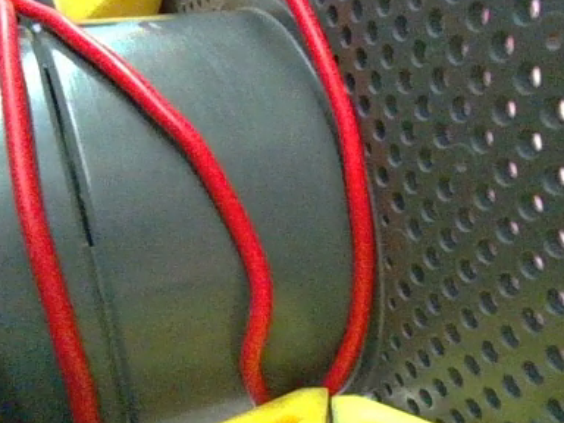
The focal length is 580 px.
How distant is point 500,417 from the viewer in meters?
0.075

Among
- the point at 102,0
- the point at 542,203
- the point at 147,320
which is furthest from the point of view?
the point at 102,0

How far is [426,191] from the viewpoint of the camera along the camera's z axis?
0.257 feet

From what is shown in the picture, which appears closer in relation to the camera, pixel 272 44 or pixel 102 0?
pixel 272 44

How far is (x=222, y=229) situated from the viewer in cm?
8.6

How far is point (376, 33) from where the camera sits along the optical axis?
84 millimetres

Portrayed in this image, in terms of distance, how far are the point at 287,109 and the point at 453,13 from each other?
0.033 metres

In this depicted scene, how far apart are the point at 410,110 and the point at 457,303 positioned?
27mm

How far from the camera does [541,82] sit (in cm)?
6.1

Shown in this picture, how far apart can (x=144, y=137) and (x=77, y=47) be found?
16mm

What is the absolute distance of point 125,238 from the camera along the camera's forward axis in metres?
0.080

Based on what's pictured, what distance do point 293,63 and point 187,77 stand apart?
19 millimetres

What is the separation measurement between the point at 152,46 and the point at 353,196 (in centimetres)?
4.0

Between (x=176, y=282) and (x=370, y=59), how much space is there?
0.140 ft

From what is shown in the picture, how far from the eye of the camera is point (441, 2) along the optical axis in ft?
0.230

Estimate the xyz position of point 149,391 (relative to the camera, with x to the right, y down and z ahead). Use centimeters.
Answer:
(-2.0, 2.7, 8.8)

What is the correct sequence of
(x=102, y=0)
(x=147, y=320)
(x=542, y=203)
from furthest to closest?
(x=102, y=0)
(x=147, y=320)
(x=542, y=203)

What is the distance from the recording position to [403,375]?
0.092 meters

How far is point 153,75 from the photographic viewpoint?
90 millimetres

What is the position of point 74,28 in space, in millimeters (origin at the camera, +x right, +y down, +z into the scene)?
(-30, -27, 85)

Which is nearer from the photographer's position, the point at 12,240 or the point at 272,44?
the point at 12,240

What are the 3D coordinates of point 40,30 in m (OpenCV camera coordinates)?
(-0.036, -0.027, 0.087)

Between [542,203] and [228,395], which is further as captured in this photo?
[228,395]
